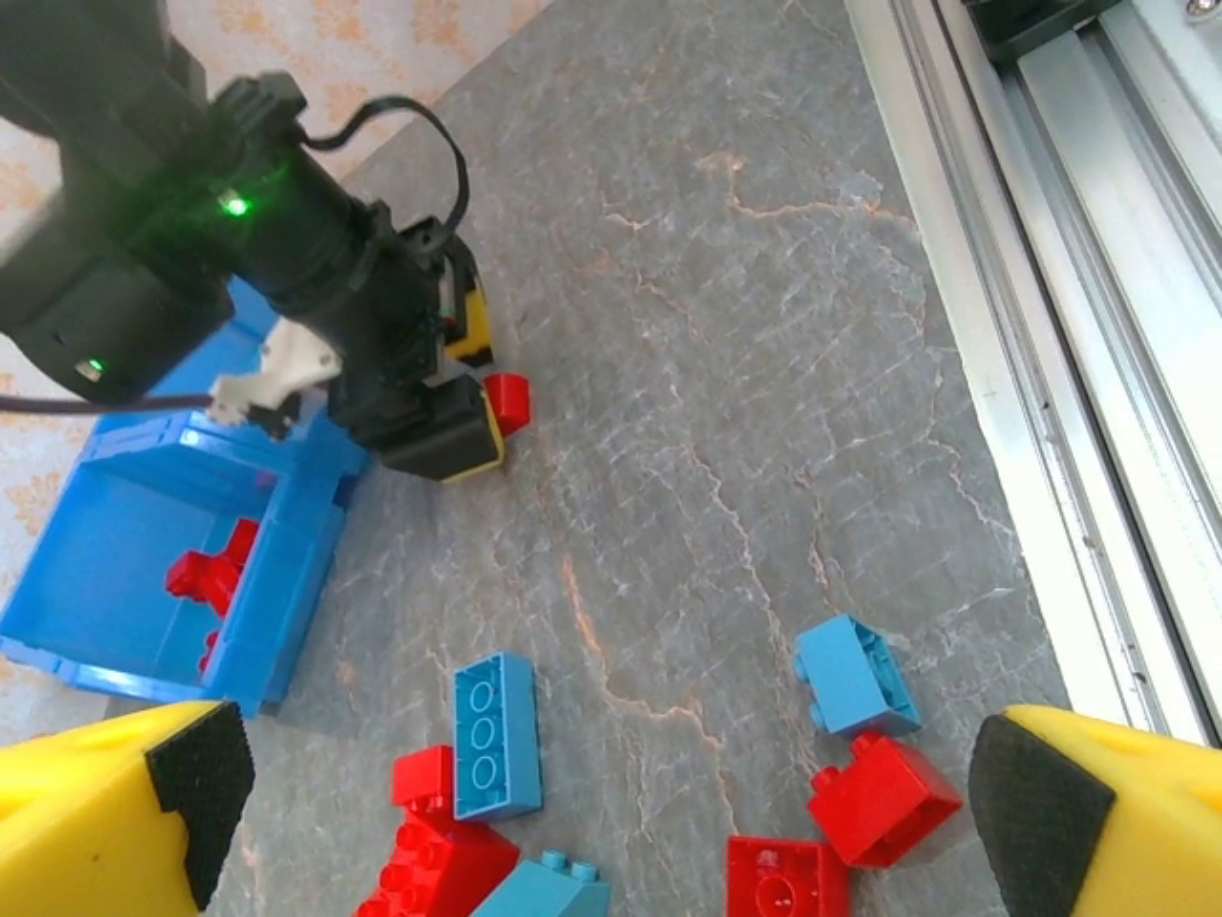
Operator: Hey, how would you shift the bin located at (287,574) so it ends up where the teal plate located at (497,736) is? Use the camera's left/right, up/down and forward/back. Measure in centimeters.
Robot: right 14.7, down 4.7 and back 13.8
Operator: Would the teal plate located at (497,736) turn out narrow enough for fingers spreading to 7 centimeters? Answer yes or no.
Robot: yes
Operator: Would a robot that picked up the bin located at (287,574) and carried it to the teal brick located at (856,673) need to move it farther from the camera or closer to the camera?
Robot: closer
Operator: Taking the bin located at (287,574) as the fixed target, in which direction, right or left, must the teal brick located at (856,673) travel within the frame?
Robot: left
